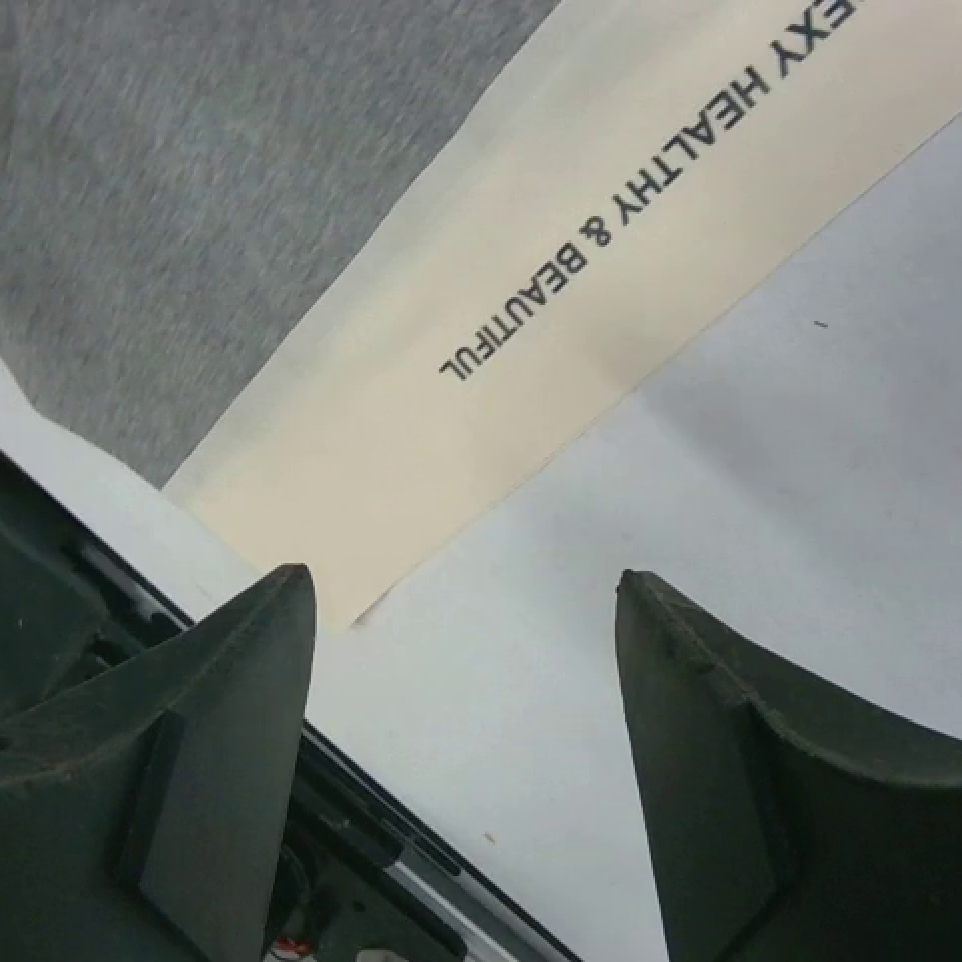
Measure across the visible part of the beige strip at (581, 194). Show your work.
Physical size ≈ 7.1 cm
Opposite edges: (499, 96), (698, 332)
Size in the image = √((698 - 499)² + (332 - 96)²) = 309 px
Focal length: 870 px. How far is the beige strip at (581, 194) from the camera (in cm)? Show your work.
Depth = focal length · physical size / size in the image = 870 · 7.1 / 309 = 20.0 cm
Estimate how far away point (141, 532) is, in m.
0.30
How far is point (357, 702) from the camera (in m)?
0.31
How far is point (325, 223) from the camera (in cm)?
22.4
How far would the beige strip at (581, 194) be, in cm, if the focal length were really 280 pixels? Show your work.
Depth = focal length · physical size / size in the image = 280 · 7.1 / 309 = 6.4 cm
